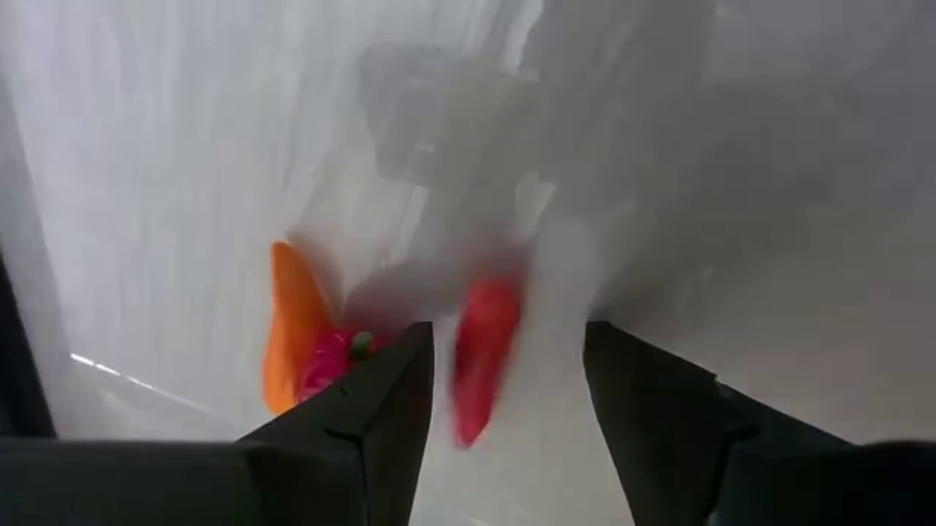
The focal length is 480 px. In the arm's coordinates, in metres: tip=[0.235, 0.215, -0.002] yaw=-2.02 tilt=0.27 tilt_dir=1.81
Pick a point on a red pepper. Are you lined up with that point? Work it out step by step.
Red pepper: pixel (483, 355)
Going straight down, the gripper lands at: (515, 350)
Error right in the picture ≈ -0.008 m
Error up in the picture ≈ 0.000 m
Picture right, in the arm's axes = (cos(yaw), sin(yaw)) = (cos(-2.02), sin(-2.02)) = (-0.434, -0.901)
Picture up, in the arm's axes = (-sin(yaw), cos(yaw)) = (0.901, -0.434)
Move = error right × picture right + error up × picture up = -0.008 × (-0.434, -0.901) + 0.000 × (0.901, -0.434) = (0.003, 0.007) m
New position = tip + move = (0.235, 0.215) + (0.003, 0.007) = (0.238, 0.222) m
Distance to move = √(0.003² + 0.007²) = 0.008 m
Lined up (within 0.02 m)? 0.008 < 0.02, so yes
